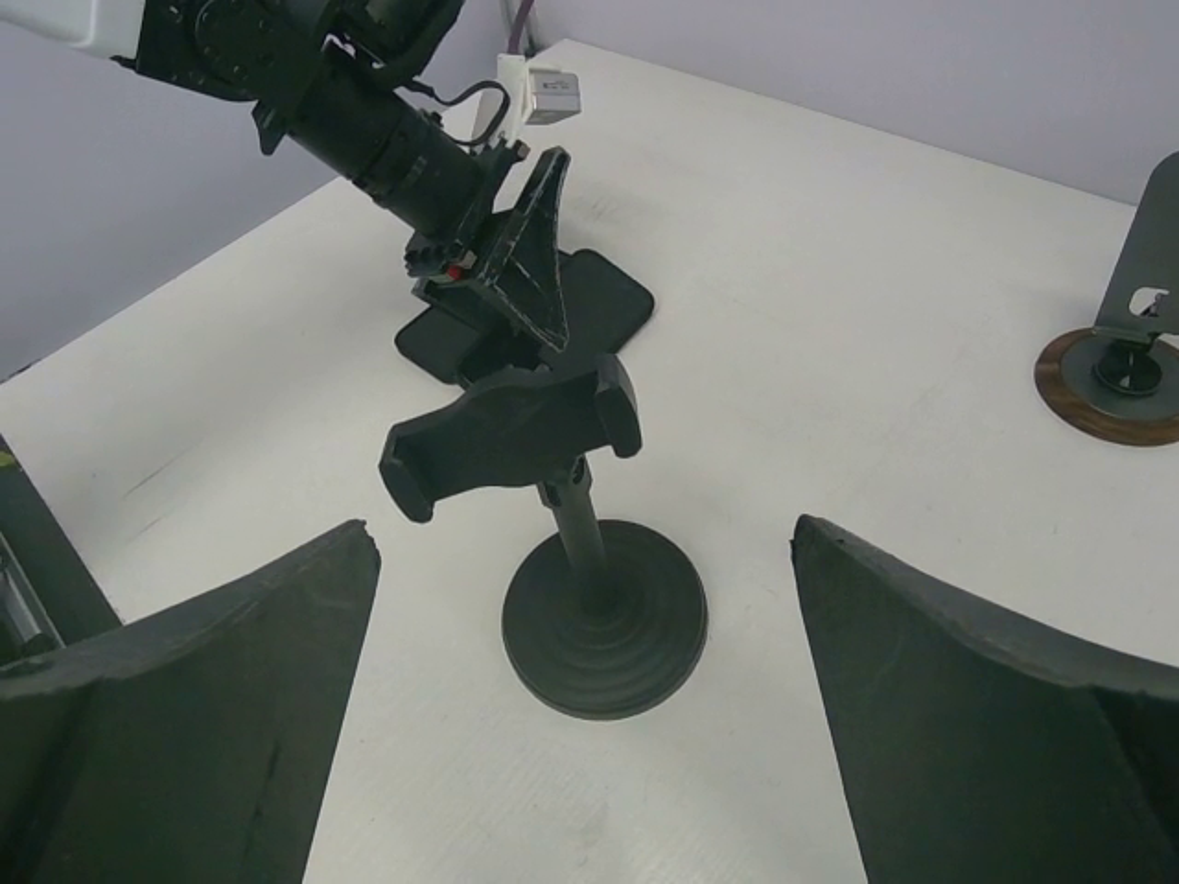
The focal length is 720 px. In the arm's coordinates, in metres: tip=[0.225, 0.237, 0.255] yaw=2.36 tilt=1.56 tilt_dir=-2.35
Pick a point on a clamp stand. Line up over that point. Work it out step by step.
Clamp stand: at (603, 608)
Going straight down, the gripper lands at: (662, 807)
Error right in the picture ~ -0.023 m
Error up in the picture ~ 0.091 m
Picture right, in the arm's axes = (cos(yaw), sin(yaw)) = (cos(2.36), sin(2.36)) = (-0.710, 0.704)
Picture up, in the arm's axes = (-sin(yaw), cos(yaw)) = (-0.704, -0.710)
Move = error right * picture right + error up * picture up = -0.023 * (-0.710, 0.704) + 0.091 * (-0.704, -0.710) = (-0.048, -0.081) m
Goal = tip + move = (0.225, 0.237) + (-0.048, -0.081) = (0.177, 0.156) m
Length of the move = sqrt((-0.048)**2 + (-0.081)**2) = 0.094 m
Lined up before moving (within 0.02 m)? 0.094 >= 0.02, so no
